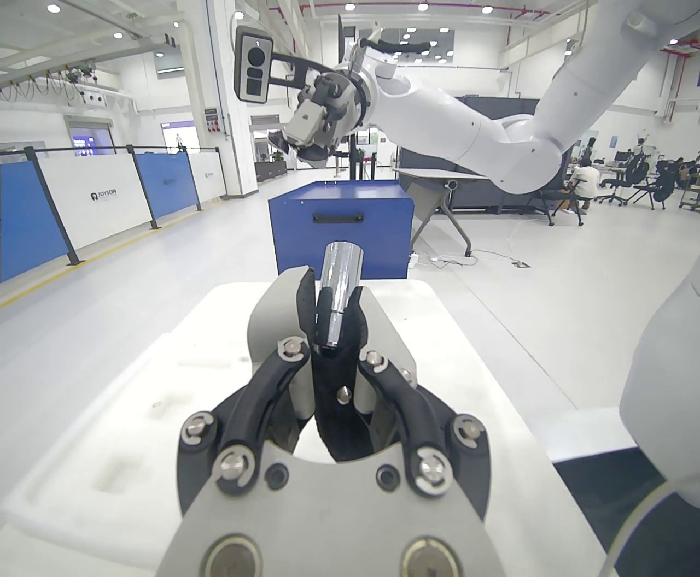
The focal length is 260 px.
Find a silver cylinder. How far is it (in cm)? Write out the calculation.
Location: (341, 271)
Edge pixels: (330, 347), (345, 241)
Apparent span = sqrt((345 - 330)^2 + (347 - 241)^2) = 107 px
True span ≈ 5.0 cm
Depth = focal length * true span / apparent span = 260 * 5.0 / 107 = 12.1 cm
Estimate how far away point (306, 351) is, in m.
0.085
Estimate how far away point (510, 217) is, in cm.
390.6
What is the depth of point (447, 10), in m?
4.870
